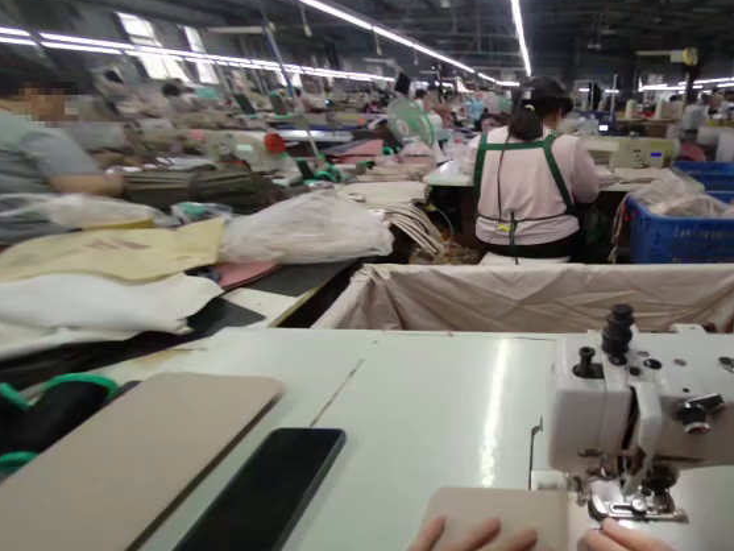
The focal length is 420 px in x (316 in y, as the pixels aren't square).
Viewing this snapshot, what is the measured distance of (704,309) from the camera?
0.798 meters

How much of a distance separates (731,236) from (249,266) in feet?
4.311

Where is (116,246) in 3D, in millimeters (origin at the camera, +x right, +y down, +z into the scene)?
(-449, -75, 1109)

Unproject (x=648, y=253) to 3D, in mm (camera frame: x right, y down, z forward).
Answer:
(894, -105, 1178)

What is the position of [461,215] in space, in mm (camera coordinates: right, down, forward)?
(464, -419, 2187)

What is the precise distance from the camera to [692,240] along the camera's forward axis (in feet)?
3.490

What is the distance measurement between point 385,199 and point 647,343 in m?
1.354

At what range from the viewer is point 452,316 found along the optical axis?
101.3 cm

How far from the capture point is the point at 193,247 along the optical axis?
1111 millimetres

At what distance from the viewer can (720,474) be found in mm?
300

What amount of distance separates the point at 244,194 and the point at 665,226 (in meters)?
1.206

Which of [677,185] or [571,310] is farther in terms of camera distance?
[677,185]

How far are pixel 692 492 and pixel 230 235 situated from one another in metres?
0.991

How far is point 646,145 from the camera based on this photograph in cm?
141.8

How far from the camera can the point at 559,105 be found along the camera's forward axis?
3.983 feet

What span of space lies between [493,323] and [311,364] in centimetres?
50.6

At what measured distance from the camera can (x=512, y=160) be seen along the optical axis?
1255mm

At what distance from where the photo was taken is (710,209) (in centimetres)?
99.8

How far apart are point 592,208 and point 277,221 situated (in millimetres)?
1246
